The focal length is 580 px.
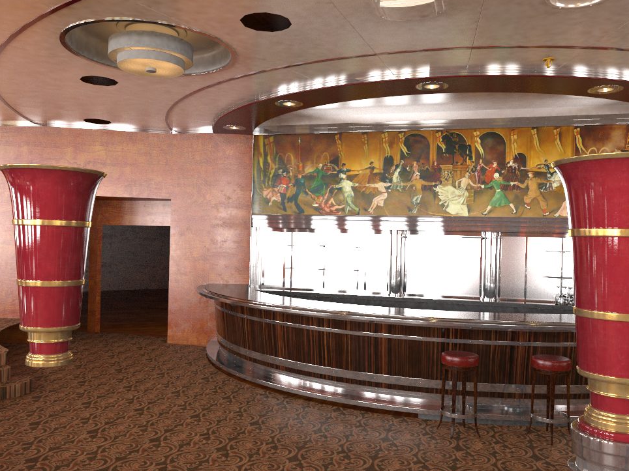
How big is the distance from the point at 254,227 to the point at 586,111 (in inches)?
212

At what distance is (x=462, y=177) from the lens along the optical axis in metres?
8.77

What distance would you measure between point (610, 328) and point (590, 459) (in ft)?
1.22

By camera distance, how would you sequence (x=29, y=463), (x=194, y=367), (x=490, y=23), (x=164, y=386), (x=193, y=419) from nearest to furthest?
(x=29, y=463) → (x=490, y=23) → (x=193, y=419) → (x=164, y=386) → (x=194, y=367)

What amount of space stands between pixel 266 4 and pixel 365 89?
2355 millimetres

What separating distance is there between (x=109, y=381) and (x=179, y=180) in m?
3.86

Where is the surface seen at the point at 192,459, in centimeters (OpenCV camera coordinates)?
(-98, 180, 462)

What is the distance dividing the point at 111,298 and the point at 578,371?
674 inches

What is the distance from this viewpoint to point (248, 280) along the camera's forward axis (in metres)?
9.63

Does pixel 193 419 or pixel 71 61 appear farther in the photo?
pixel 71 61

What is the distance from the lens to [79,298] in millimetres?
2247

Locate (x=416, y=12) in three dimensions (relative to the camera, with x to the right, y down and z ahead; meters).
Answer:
(0.77, -1.69, 4.40)

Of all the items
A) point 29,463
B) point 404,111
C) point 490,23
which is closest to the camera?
point 29,463

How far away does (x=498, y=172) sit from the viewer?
28.3 ft

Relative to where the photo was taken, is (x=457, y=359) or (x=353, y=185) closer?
(x=457, y=359)

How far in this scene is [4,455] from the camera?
460cm

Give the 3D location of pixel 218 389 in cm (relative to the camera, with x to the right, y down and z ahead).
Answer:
(-113, 183, 680)

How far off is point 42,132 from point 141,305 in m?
7.16

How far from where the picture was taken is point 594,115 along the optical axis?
822 cm

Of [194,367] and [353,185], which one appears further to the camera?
[353,185]

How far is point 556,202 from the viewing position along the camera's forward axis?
840 centimetres

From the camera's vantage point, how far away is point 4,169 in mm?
2123

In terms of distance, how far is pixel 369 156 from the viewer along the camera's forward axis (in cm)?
918
